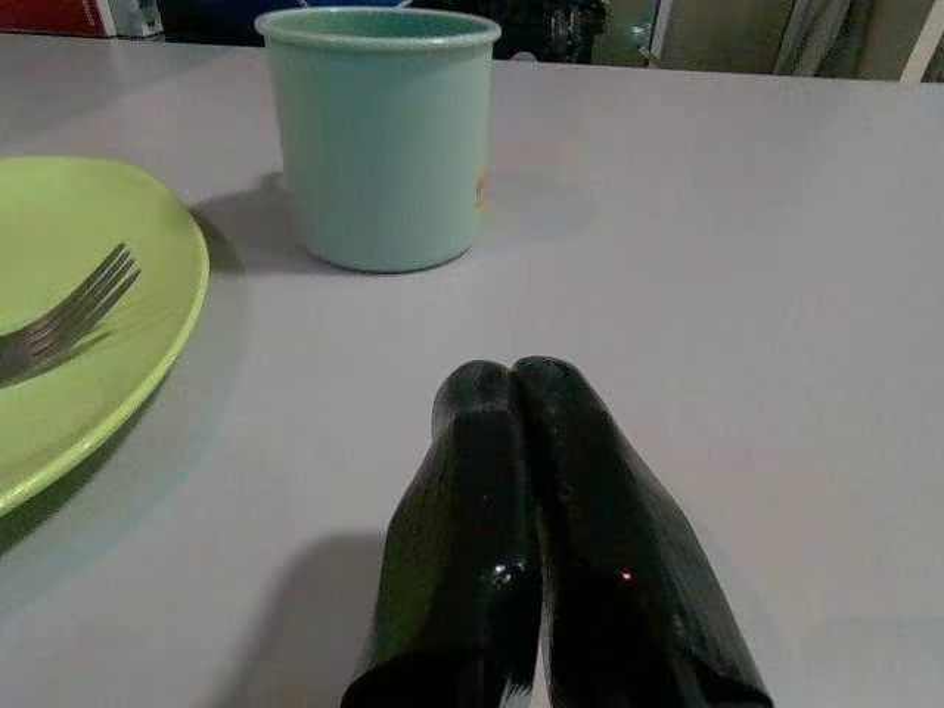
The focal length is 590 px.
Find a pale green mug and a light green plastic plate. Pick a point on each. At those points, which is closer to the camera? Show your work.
Pale green mug: pixel (381, 87), depth ≈ 18.7 cm
Light green plastic plate: pixel (50, 427), depth ≈ 14.2 cm
Comparison: 14.2 < 18.7
Closer: light green plastic plate
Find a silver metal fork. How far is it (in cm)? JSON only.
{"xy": [31, 347], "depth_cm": 16.8}
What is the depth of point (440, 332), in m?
0.20
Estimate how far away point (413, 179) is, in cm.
21.0
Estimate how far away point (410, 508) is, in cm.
6.9
